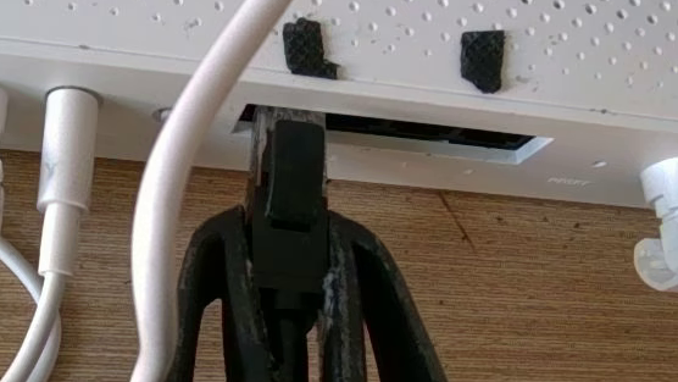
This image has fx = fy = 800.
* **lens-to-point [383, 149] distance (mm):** 186
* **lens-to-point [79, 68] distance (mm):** 144
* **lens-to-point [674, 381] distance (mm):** 211
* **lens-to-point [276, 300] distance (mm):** 114
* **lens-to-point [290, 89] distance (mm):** 157
